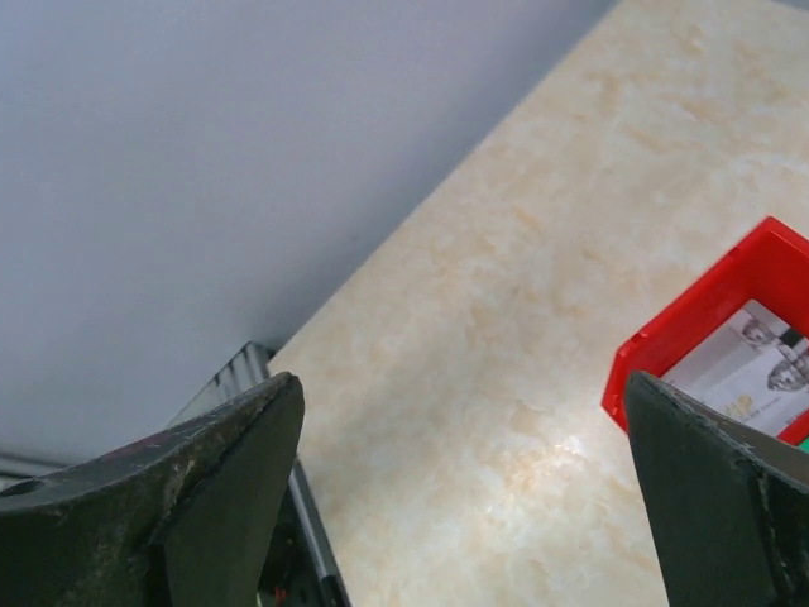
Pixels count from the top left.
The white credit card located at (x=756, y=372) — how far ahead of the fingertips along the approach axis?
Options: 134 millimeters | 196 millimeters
134 millimeters
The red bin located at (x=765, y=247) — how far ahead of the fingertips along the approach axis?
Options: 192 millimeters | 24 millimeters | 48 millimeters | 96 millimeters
192 millimeters
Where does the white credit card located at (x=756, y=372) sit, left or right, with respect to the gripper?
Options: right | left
right
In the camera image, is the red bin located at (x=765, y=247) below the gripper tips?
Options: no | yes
no
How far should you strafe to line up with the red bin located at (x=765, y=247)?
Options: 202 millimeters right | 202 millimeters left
202 millimeters right
